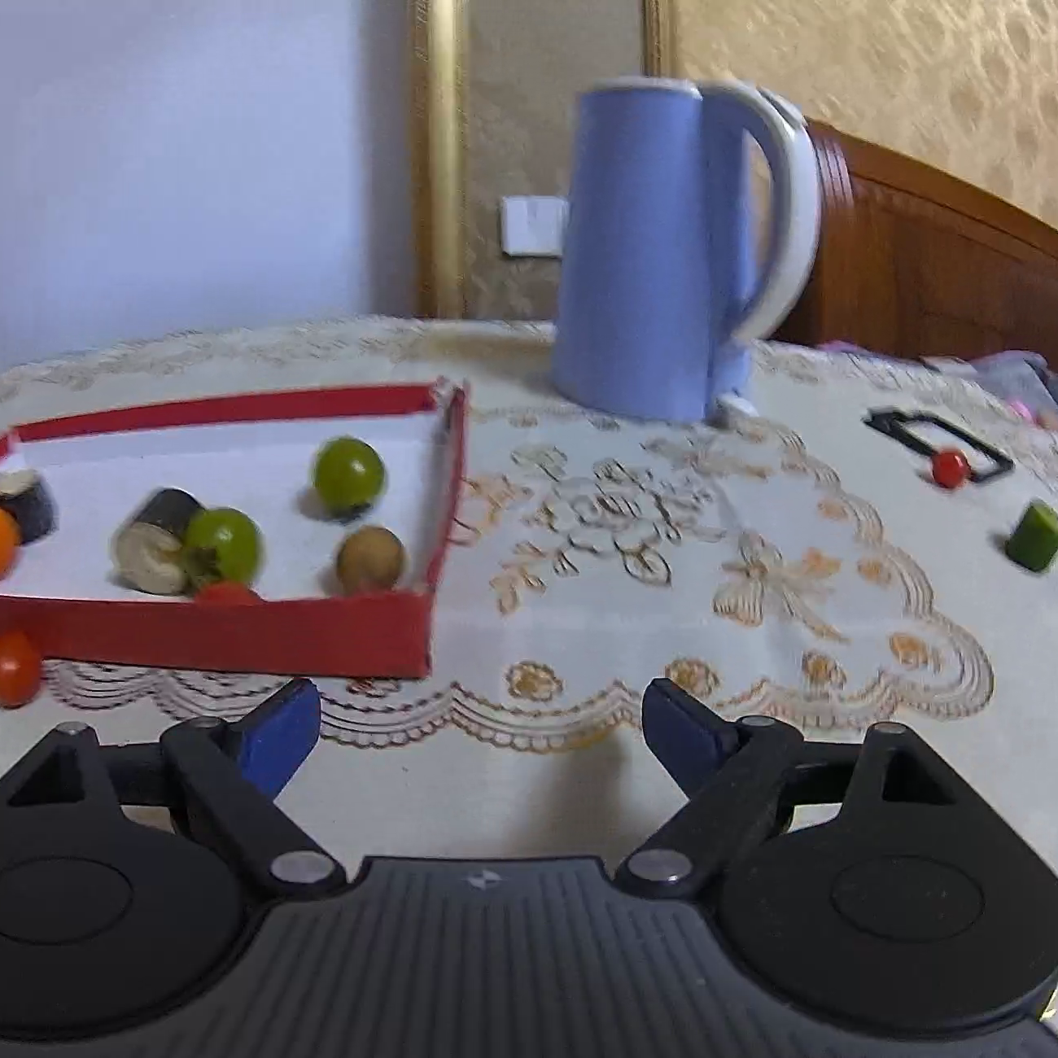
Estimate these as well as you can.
(1) Depth reading at the cherry tomato at column 11, row 662? Round it.
Solution: roughly 16 cm
(2) Width of the green tomato at column 351, row 472 please. Round it.
Solution: roughly 3 cm
(3) From the camera's point of view, which is nearer: the blue kettle at column 662, row 303 or the green tomato at column 351, row 472?
Solution: the green tomato
